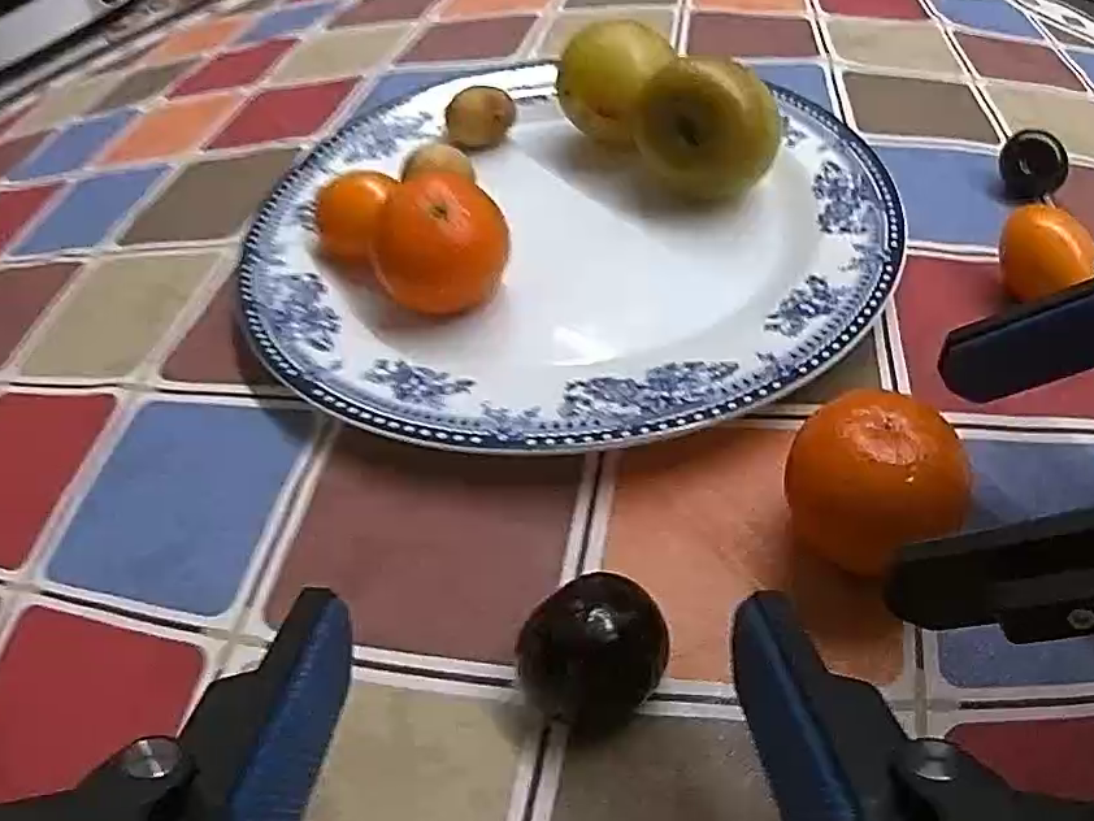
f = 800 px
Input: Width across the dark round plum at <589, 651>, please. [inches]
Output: 1.2
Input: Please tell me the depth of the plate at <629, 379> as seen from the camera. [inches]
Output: 7.8
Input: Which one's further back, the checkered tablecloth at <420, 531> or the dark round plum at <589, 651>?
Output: checkered tablecloth
